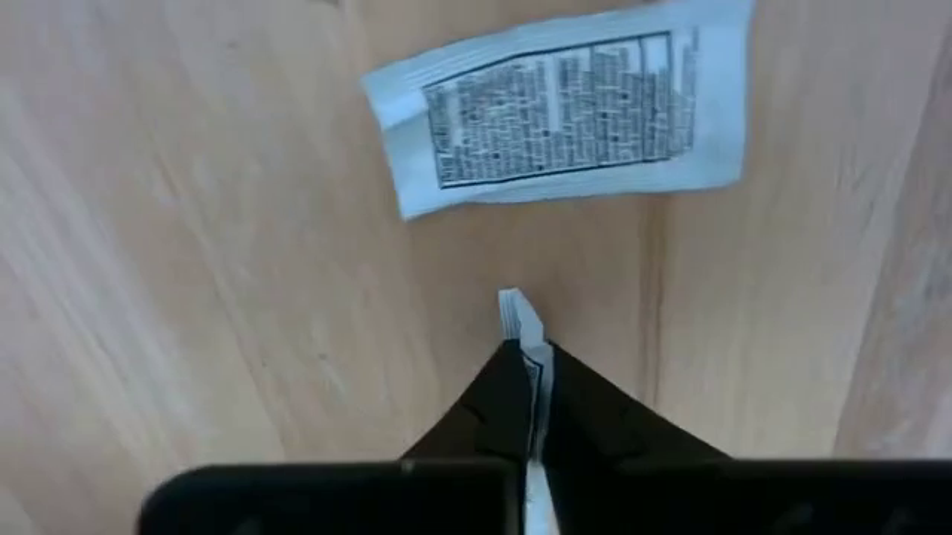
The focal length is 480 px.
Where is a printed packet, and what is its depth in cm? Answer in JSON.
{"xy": [563, 109], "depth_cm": 8.2}
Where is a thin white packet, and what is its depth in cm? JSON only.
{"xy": [519, 321], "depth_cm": 10.2}
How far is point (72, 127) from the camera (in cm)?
9.0
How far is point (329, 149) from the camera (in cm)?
8.8
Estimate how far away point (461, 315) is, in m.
0.103
